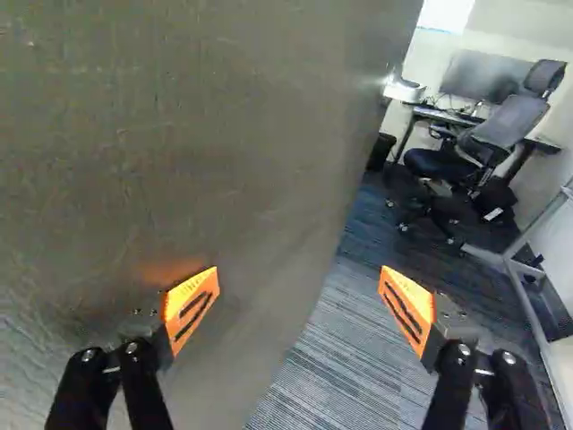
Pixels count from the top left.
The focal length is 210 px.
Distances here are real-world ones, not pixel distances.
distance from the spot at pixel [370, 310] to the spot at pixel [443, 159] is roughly 130 centimetres
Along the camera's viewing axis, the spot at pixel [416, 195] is 224 centimetres out.
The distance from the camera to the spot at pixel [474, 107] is 213 centimetres.
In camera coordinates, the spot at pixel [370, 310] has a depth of 113 centimetres.
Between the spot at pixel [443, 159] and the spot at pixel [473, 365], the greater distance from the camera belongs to the spot at pixel [443, 159].
